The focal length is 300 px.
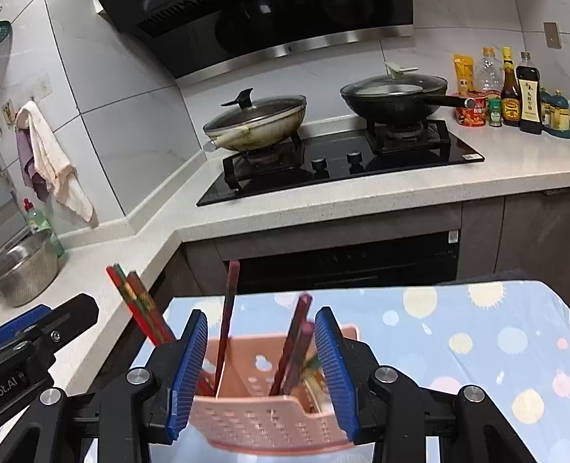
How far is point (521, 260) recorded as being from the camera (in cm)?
64.1

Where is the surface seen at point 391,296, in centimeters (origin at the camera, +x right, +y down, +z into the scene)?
(15.6, 9.2, 41.8)

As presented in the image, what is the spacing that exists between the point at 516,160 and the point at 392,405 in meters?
0.802

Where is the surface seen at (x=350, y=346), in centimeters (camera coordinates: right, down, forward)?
(2.2, 3.7, 9.4)

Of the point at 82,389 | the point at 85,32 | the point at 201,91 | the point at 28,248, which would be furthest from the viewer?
the point at 201,91

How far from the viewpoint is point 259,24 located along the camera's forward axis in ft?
2.731

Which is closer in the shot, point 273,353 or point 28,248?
point 273,353

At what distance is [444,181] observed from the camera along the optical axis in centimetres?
58.8

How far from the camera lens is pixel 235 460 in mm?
272

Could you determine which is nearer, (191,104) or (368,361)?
(368,361)

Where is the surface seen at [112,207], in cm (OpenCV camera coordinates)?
(-45.5, -6.8, 71.5)

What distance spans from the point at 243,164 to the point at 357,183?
1.302ft

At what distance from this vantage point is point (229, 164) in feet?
2.857

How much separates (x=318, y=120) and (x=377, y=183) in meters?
0.556

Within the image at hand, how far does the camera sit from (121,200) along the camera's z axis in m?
0.715

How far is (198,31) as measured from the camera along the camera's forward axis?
0.825 meters

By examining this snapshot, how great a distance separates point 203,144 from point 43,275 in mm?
820

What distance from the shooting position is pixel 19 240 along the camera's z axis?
2.378 ft

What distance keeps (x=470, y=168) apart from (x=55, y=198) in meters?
1.115

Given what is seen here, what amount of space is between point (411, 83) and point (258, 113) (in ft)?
1.389

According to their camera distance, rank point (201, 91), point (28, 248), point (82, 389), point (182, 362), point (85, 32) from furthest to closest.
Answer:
point (201, 91)
point (28, 248)
point (85, 32)
point (82, 389)
point (182, 362)

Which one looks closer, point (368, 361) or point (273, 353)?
point (368, 361)

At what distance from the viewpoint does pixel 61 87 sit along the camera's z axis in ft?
1.779
